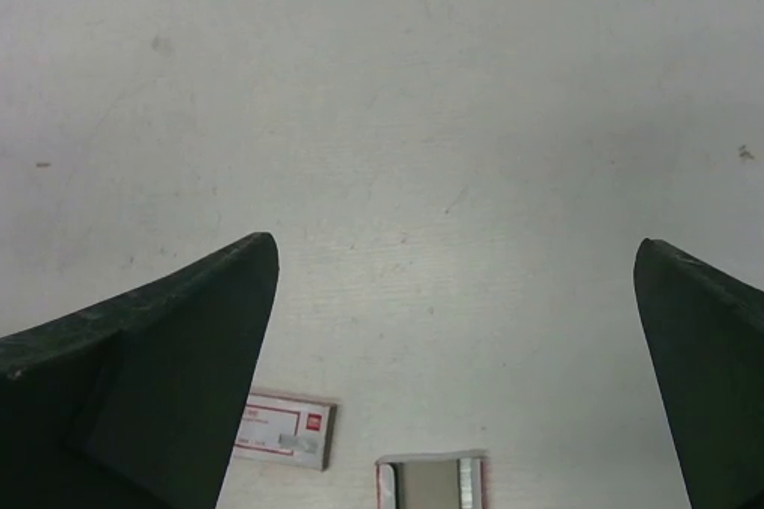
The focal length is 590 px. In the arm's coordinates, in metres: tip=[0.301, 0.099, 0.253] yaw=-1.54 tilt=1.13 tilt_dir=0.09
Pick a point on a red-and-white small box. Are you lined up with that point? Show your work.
Red-and-white small box: pixel (283, 429)
Where the gripper would land if lowered straight down: (506, 297)
Gap right in the picture ≈ -0.144 m
Gap up in the picture ≈ -0.084 m
Picture right, in the arm's axes = (cos(yaw), sin(yaw)) = (cos(-1.54), sin(-1.54)) = (0.031, -1.000)
Picture up, in the arm's axes = (-sin(yaw), cos(yaw)) = (1.000, 0.031)
Move = gap right × picture right + gap up × picture up = -0.144 × (0.031, -1.000) + (-0.084) × (1.000, 0.031) = (-0.088, 0.141) m
Target = tip + move = (0.301, 0.099) + (-0.088, 0.141) = (0.213, 0.240) m
Distance to move = √((-0.088)² + 0.141²) = 0.166 m
Lined up (within 0.02 m)? 0.166 ≥ 0.02, so no
